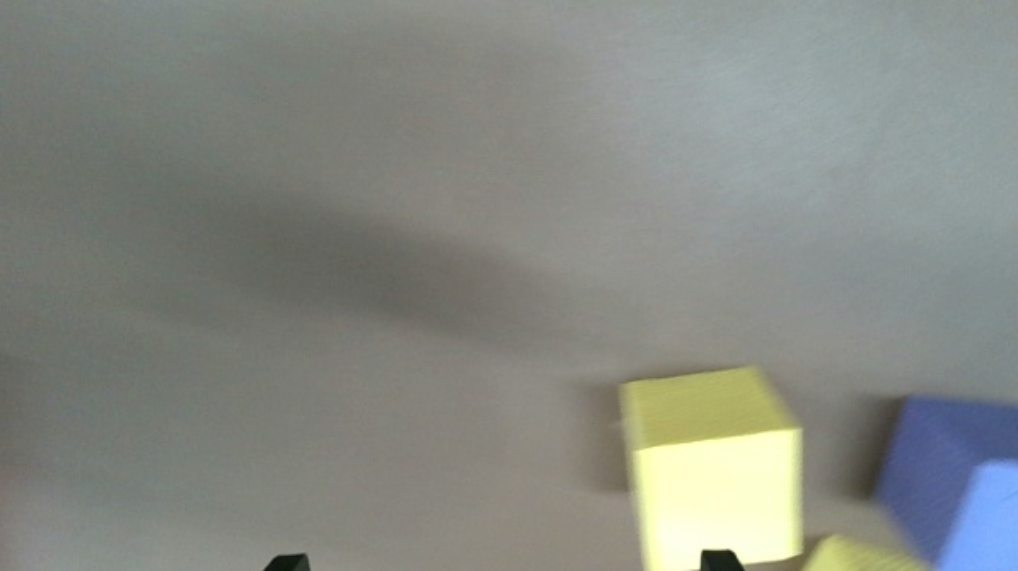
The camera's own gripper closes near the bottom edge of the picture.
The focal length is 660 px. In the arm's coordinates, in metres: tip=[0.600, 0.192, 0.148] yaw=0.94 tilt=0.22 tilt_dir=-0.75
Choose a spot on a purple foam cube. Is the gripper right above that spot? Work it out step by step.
Purple foam cube: pixel (991, 491)
Going straight down, the gripper lands at: (531, 344)
Gap right in the picture ≈ 0.192 m
Gap up in the picture ≈ -0.047 m
Picture right, in the arm's axes = (cos(yaw), sin(yaw)) = (cos(0.94), sin(0.94)) = (0.590, 0.808)
Picture up, in the arm's axes = (-sin(yaw), cos(yaw)) = (-0.808, 0.590)
Move = gap right × picture right + gap up × picture up = 0.192 × (0.590, 0.808) + (-0.047) × (-0.808, 0.590) = (0.151, 0.127) m
Target = tip + move = (0.600, 0.192) + (0.151, 0.127) = (0.751, 0.319) m
Length of the move = √(0.151² + 0.127²) = 0.197 m
Lined up (within 0.02 m)? 0.197 ≥ 0.02, so no
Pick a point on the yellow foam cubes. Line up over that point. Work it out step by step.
Yellow foam cubes: pixel (711, 467)
Going straight down, the gripper lands at: (531, 344)
Gap right in the picture ≈ 0.074 m
Gap up in the picture ≈ -0.032 m
Picture right, in the arm's axes = (cos(yaw), sin(yaw)) = (cos(0.94), sin(0.94)) = (0.590, 0.808)
Picture up, in the arm's axes = (-sin(yaw), cos(yaw)) = (-0.808, 0.590)
Move = gap right × picture right + gap up × picture up = 0.074 × (0.590, 0.808) + (-0.032) × (-0.808, 0.590) = (0.070, 0.041) m
Target = tip + move = (0.600, 0.192) + (0.070, 0.041) = (0.670, 0.233) m
Length of the move = √(0.070² + 0.041²) = 0.081 m
Lined up before the move (within 0.02 m)? 0.081 ≥ 0.02, so no
